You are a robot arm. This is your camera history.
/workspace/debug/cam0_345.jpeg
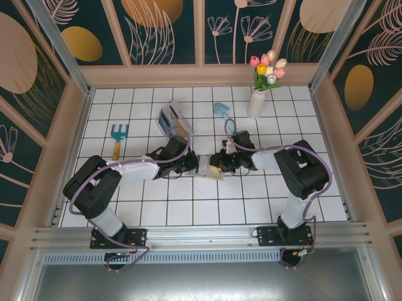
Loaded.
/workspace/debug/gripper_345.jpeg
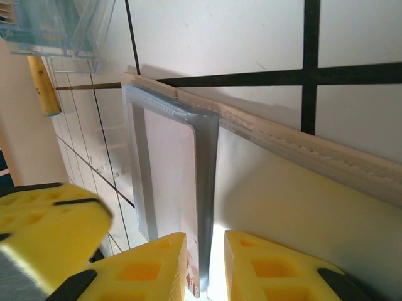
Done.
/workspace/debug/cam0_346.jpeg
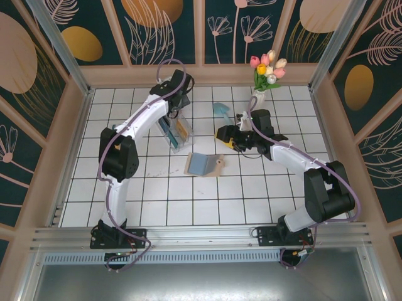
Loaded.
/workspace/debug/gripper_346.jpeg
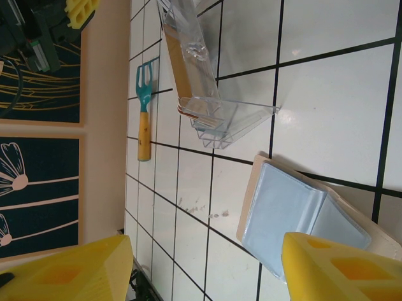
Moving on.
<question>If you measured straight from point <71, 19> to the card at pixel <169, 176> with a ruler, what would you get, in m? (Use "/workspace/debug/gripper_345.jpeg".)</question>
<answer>I'd say 0.119 m.</answer>
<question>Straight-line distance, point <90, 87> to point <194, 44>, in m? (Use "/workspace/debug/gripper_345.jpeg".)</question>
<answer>roughly 0.165 m</answer>
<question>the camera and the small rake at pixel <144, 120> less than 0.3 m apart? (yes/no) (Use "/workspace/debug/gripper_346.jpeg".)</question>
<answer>No.</answer>
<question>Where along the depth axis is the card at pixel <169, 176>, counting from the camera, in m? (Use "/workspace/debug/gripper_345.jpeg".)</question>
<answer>Roughly 0.118 m.</answer>
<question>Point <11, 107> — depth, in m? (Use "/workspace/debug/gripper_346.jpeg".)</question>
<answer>Estimated at 0.594 m.</answer>
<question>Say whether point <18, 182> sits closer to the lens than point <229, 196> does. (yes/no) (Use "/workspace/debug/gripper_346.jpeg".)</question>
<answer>No.</answer>
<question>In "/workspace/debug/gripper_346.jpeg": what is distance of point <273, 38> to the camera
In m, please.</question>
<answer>The camera is 0.250 m from point <273, 38>.</answer>
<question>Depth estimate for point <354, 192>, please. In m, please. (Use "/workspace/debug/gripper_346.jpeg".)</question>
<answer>The depth is 0.184 m.</answer>
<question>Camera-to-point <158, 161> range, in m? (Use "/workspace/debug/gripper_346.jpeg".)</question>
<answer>Looks like 0.495 m.</answer>
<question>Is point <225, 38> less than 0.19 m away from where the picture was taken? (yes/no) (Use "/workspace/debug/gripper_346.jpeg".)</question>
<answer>No.</answer>
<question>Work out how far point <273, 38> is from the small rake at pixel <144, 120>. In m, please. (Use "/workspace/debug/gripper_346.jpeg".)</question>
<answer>0.326 m or so.</answer>
